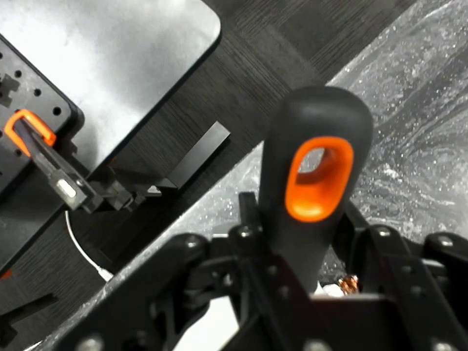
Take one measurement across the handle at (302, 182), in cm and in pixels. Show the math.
Actual size ≈ 3.6 cm
Edge pixels: (261, 166), (348, 200)
Size in the image = √((348 - 261)² + (200 - 166)²) = 93 px
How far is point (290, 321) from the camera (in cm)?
7.6
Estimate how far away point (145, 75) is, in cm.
34.0
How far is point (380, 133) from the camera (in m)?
0.334
